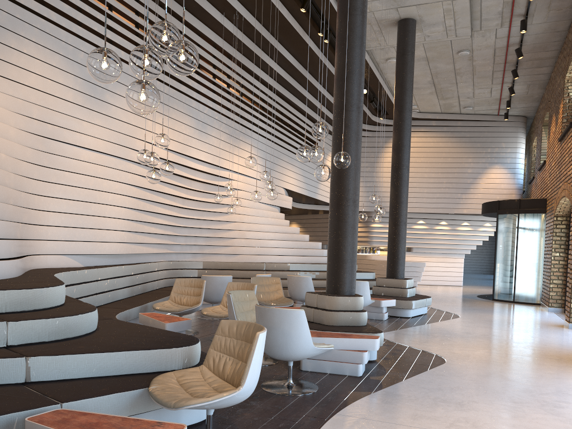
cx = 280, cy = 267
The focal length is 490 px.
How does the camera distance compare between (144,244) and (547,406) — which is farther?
(144,244)

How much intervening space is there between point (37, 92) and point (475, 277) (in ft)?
80.7

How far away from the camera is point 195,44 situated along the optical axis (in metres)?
9.16

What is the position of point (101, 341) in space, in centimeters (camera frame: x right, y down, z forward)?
(-129, 53, 356)

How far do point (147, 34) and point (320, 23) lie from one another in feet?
29.1

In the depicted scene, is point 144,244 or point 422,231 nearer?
point 144,244

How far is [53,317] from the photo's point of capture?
3.45 metres

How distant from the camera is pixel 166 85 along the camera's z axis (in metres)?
8.41

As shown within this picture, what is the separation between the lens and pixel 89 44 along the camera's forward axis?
6630mm

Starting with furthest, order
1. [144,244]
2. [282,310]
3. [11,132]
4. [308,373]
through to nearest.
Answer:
[144,244]
[11,132]
[308,373]
[282,310]

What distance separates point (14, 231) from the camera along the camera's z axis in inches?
199

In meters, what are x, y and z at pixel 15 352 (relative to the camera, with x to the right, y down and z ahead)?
(-1.69, 0.54, 3.15)

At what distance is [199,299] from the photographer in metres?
7.06

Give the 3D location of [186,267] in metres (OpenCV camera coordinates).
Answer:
(-2.02, 0.00, 10.58)

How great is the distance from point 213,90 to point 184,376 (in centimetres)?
775

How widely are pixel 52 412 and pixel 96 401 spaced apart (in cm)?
31

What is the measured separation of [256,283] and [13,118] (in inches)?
168

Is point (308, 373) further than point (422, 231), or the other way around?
point (422, 231)

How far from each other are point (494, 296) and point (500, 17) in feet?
23.3

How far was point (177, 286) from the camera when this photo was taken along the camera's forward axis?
24.1ft

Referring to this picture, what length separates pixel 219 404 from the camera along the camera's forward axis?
2.88 m

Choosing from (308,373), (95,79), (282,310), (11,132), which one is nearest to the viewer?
(95,79)

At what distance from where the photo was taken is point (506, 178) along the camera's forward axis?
56.7 ft
